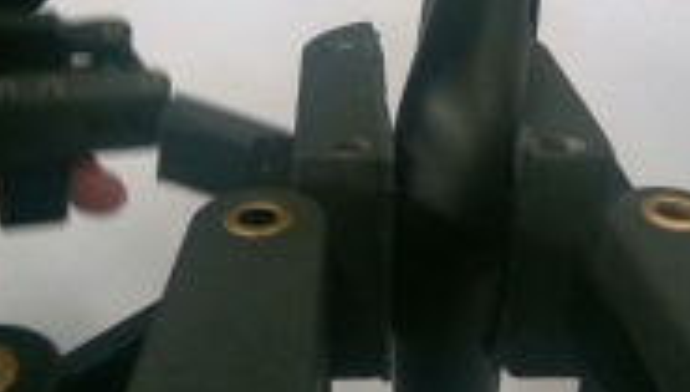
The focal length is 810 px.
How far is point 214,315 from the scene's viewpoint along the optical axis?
0.210 ft

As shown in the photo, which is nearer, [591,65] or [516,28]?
[516,28]

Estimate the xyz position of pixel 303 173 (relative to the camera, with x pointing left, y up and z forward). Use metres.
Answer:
(0.004, 0.002, 0.081)

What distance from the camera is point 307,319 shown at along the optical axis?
6.3 centimetres

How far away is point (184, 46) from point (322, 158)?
0.34 metres

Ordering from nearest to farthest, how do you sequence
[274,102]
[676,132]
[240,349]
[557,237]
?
1. [240,349]
2. [557,237]
3. [676,132]
4. [274,102]

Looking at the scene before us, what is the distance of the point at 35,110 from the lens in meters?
0.18

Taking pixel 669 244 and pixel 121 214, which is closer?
pixel 669 244

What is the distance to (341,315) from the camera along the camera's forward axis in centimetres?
8.4

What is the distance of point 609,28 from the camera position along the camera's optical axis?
0.28m

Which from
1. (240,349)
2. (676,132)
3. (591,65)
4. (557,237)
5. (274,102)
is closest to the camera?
(240,349)

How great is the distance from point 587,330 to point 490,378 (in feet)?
0.06

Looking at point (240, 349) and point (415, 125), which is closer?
point (240, 349)

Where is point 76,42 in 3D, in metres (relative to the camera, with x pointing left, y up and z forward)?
(0.068, 0.039, 0.204)

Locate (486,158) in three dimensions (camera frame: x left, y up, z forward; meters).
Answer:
(-0.014, 0.004, 0.080)

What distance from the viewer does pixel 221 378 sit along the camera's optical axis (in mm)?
58

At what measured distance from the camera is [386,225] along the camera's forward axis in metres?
0.08

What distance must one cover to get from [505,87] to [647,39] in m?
0.21

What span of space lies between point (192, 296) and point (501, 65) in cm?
4.1

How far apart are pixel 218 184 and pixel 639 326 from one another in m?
0.15

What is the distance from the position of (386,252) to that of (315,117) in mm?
16

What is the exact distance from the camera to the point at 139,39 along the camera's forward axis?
1.420 ft

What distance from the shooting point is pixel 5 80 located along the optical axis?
0.19 meters
